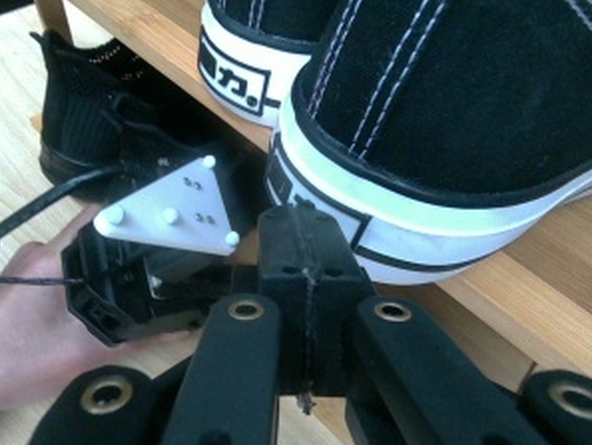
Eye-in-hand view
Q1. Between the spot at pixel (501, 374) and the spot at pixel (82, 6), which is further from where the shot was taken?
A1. spot at pixel (501, 374)

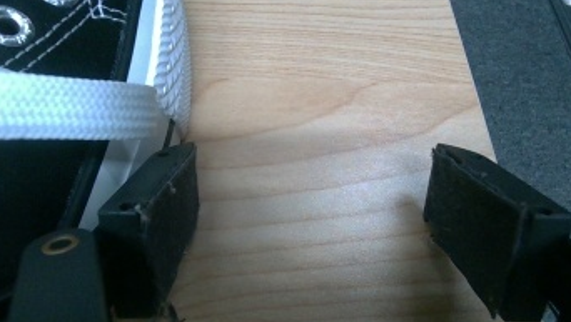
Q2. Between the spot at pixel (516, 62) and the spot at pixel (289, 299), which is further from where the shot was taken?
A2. spot at pixel (516, 62)

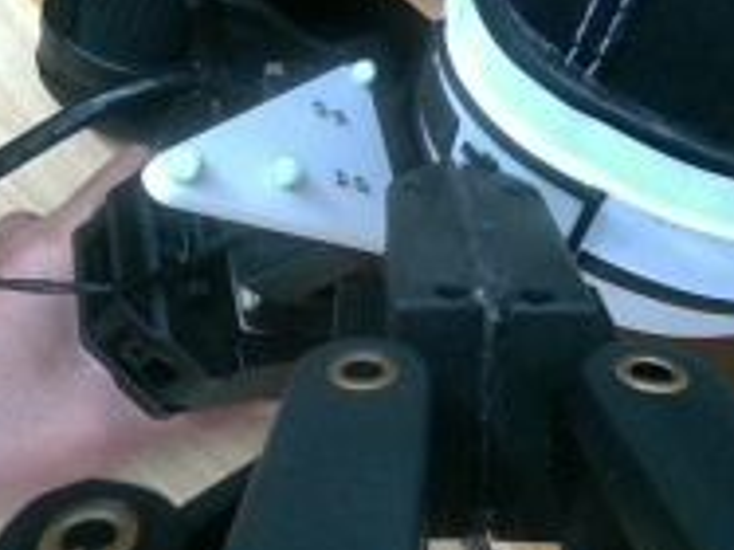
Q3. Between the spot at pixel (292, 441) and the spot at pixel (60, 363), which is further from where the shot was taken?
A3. spot at pixel (60, 363)

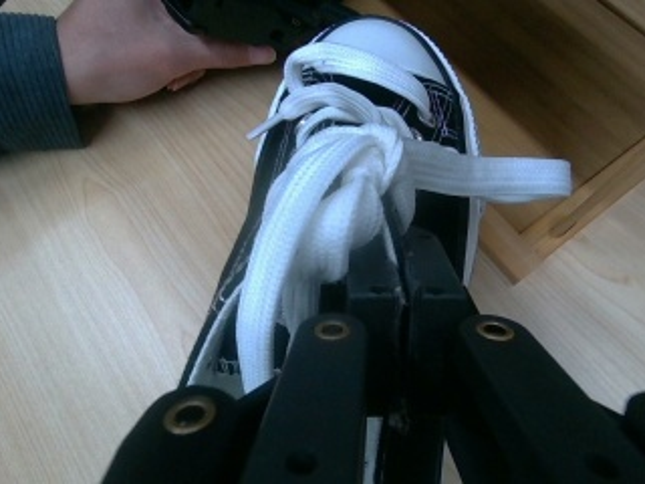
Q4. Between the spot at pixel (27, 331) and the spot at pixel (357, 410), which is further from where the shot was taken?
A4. spot at pixel (27, 331)

